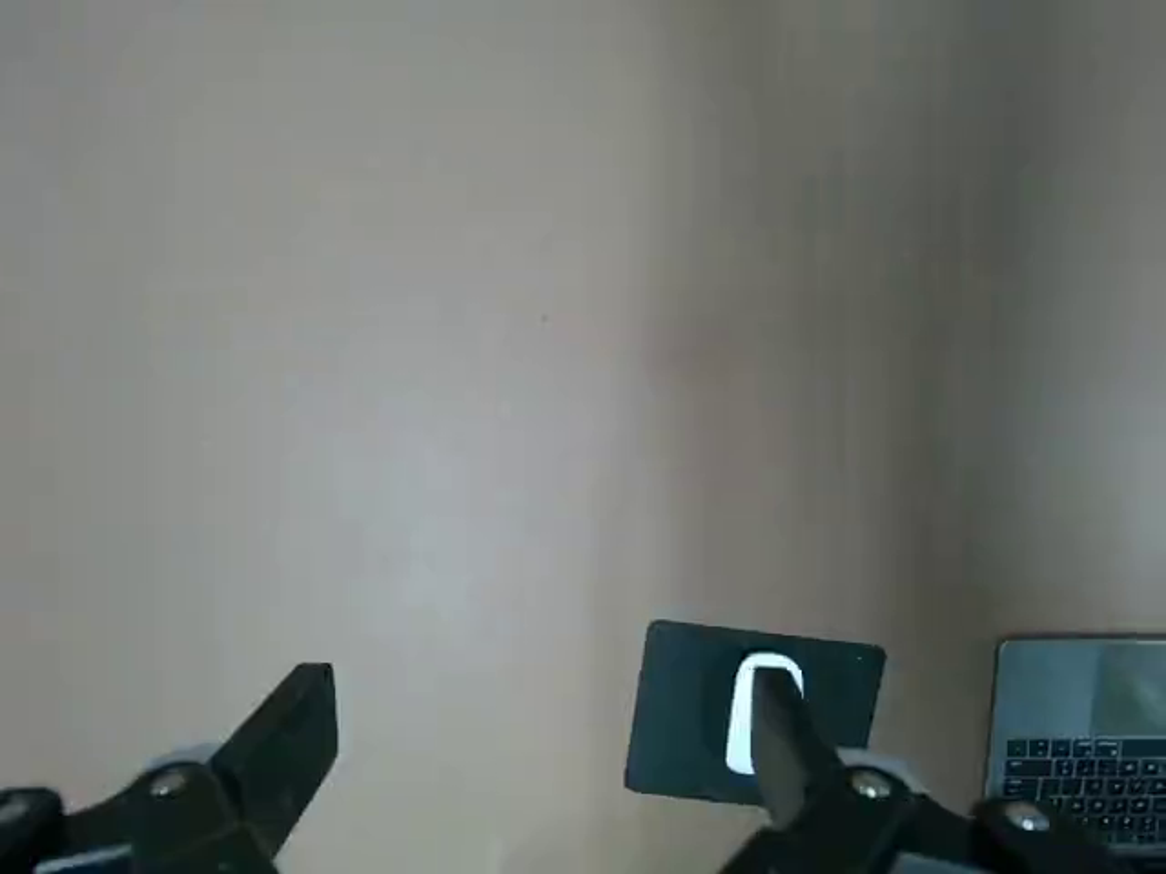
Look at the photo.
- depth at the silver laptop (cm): 61.3
